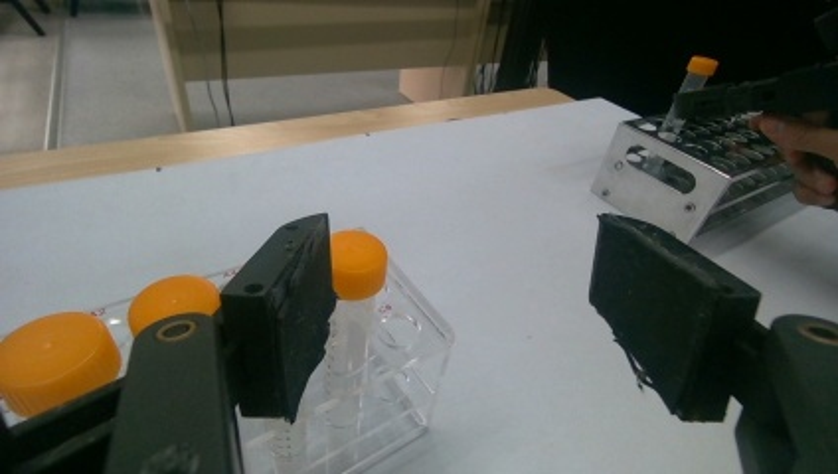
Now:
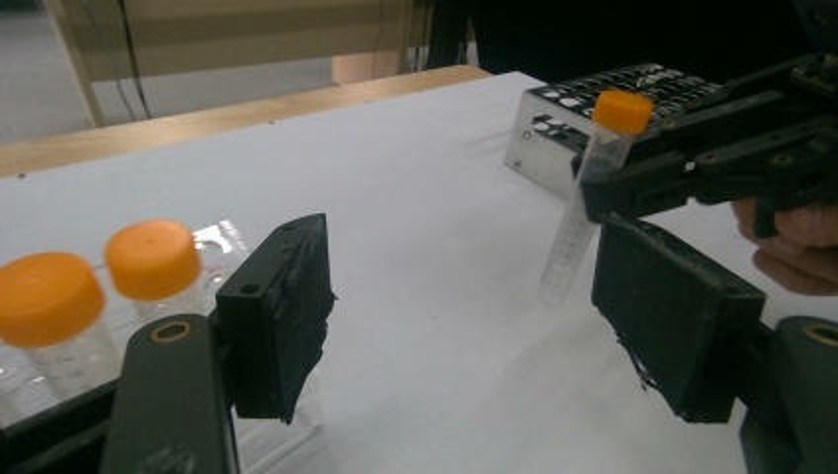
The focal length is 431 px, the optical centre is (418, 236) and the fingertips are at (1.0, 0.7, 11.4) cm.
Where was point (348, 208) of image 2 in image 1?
[444, 225]
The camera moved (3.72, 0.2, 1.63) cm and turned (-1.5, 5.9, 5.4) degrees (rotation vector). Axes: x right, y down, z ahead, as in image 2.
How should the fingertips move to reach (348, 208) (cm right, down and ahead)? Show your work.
In image 1: (444, 225)
Lens distortion: small
Corrected for the turn = (444, 225) rotated by (1.5, -5.9, -5.4) degrees = (398, 213)
Parallax in x = 398 − 348 = 50 px
Pixels from centre = 398 − 418 = -20 px
Depth = (focal length × move right − pixels from centre × move ahead) ÷ parallax = (431 × 3.72 − (-20) × 1.63) ÷ 50 = (1603.32 − (-32.6)) ÷ 50 = 1635.92 ÷ 50 = 32.7 cm
Right of the camera = (x − centre x) × depth ÷ focal length = (348 − 418) × 32.7 ÷ 431 = -5.3 cm
Down from the camera = (y − centre y) × depth ÷ focal length = (208 − 236) × 32.7 ÷ 431 = -2.1 cm
Offset = (right, down, depth) − fingertips = (-5.3, -2.1, 32.7) − (1.0, 0.7, 11.4) = (-6.3, -2.8, 21.3) cm
Between the fingers? no
